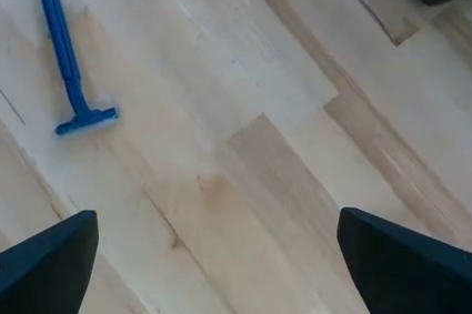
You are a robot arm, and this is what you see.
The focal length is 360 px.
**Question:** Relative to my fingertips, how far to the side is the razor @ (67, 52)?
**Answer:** 8.7 cm to the left.

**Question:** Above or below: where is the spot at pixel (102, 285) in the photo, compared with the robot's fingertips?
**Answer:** In the photo, the spot at pixel (102, 285) is below the robot's fingertips.

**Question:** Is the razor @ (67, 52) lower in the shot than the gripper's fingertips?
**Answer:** No.

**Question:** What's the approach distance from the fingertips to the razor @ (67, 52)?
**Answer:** It's 13.3 cm.

